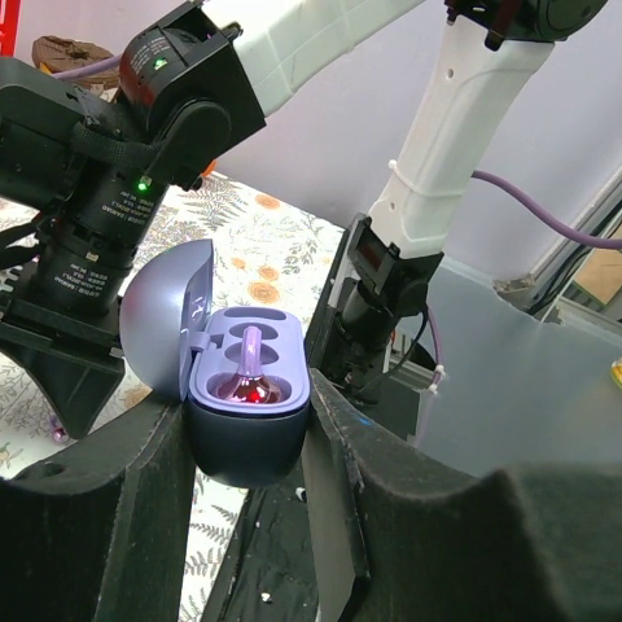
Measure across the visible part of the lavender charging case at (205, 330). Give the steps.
True span ≈ 5.4 cm
Endpoints: (155, 257), (294, 461)
Span in pixels = sqrt((294 - 155)^2 + (461 - 257)^2) = 247 px
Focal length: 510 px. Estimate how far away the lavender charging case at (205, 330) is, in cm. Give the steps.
Depth = focal length * true span / span in pixels = 510 * 5.4 / 247 = 11.1 cm
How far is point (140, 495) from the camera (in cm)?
7.3
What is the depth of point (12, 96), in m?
0.25
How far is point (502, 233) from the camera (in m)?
0.77
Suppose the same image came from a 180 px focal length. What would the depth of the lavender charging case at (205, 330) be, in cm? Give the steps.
Depth = focal length * true span / span in pixels = 180 * 5.4 / 247 = 3.9 cm
